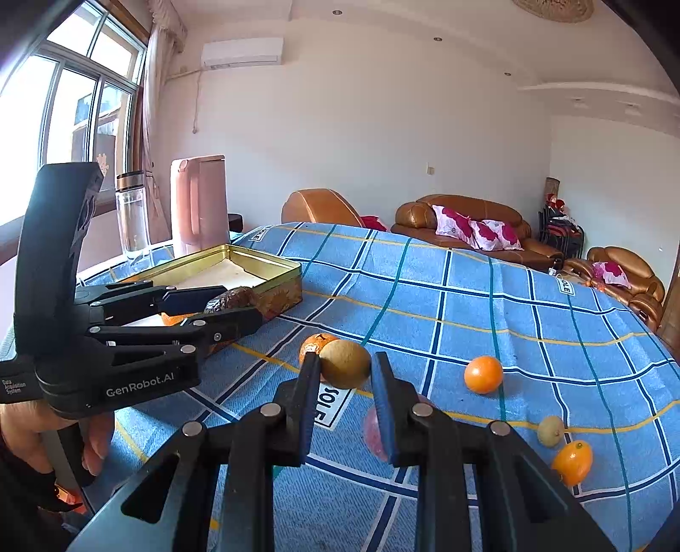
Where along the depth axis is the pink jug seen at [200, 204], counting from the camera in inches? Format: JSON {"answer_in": 17.2}
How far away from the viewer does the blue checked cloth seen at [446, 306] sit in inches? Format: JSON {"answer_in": 14.2}
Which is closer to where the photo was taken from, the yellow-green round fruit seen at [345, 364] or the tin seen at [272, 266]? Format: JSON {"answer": "yellow-green round fruit"}
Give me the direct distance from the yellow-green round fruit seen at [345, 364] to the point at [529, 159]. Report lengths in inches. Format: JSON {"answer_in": 173.4}
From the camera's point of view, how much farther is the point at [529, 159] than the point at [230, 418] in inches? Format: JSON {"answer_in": 103.8}
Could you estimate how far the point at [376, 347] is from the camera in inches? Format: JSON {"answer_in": 10.9}
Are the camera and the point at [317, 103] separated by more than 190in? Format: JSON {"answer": false}
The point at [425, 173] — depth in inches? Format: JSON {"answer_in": 103.6}
